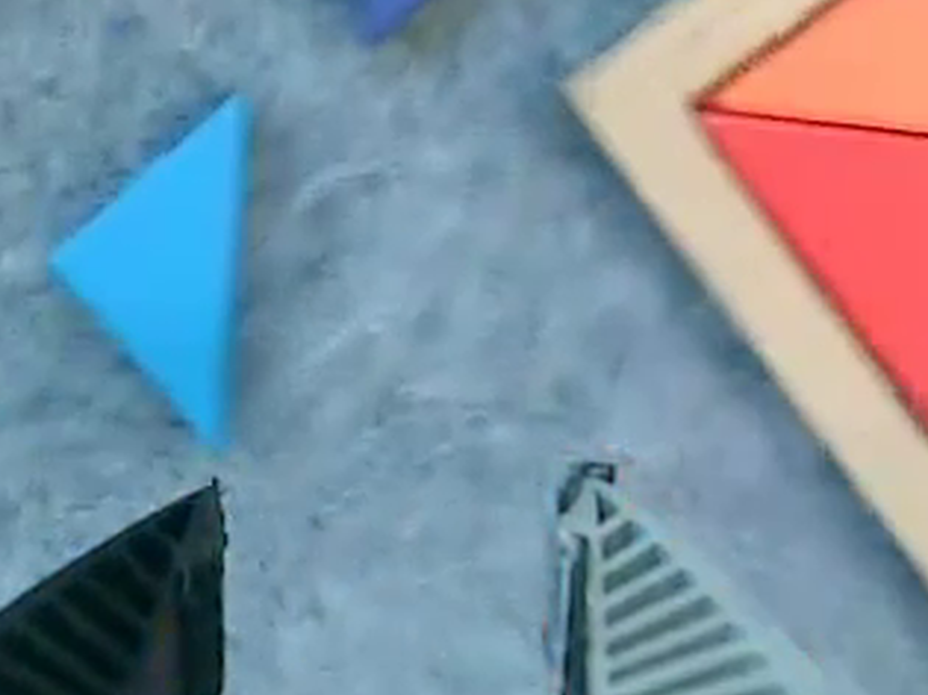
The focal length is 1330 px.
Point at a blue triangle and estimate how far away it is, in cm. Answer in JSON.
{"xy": [151, 266], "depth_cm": 17.0}
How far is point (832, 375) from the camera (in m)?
0.164
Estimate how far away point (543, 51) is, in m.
0.167
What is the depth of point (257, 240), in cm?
17.6
